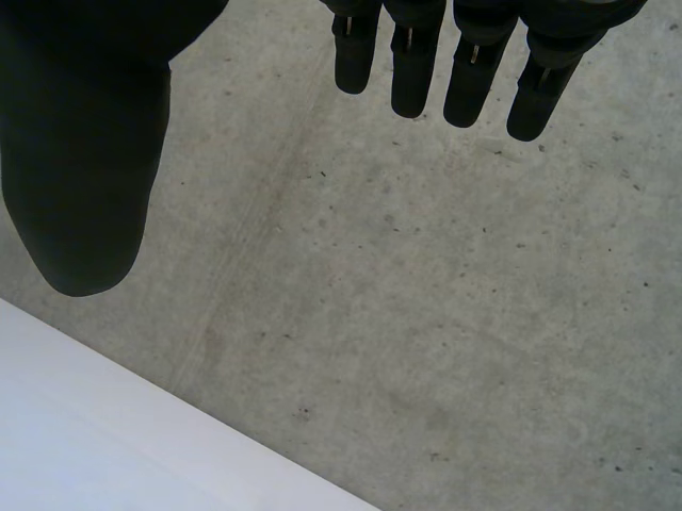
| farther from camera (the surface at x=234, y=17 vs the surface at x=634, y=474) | The surface at x=234, y=17 |
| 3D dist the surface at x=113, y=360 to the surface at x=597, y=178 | 81.7 cm |
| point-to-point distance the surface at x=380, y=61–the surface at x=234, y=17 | 26.9 cm |
